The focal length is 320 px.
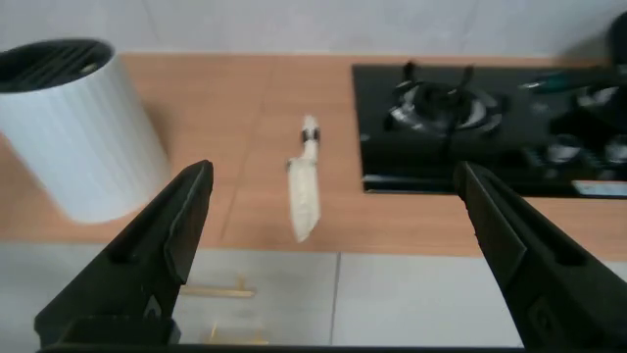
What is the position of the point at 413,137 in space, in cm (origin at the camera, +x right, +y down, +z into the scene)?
(17.1, -6.2, 53.7)

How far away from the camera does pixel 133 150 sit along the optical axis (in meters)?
0.42

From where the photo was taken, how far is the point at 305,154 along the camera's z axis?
0.49m

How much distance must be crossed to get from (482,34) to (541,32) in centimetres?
14.4

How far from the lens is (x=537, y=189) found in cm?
46.5

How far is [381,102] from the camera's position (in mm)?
602

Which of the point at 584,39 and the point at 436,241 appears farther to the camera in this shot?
the point at 584,39

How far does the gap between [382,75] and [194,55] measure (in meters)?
0.43

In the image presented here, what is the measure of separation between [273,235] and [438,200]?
0.23 metres

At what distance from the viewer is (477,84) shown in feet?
2.11

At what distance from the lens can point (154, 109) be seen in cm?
58.7

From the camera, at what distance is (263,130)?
1.785ft

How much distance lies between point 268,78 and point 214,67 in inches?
5.09

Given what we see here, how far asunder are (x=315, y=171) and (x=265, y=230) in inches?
4.87

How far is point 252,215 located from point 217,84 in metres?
0.34

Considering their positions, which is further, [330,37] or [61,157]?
[330,37]

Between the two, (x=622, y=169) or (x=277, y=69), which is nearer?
(x=622, y=169)

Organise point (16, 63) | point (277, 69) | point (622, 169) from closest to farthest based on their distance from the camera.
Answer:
point (16, 63)
point (622, 169)
point (277, 69)

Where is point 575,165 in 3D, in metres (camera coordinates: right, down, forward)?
(0.414, -0.015, 0.496)

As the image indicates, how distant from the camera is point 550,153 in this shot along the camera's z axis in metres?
0.51

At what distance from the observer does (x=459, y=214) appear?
42.8cm

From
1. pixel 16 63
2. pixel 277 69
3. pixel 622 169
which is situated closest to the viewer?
pixel 16 63

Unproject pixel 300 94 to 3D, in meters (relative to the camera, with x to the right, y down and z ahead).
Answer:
(-0.023, -0.157, 0.624)
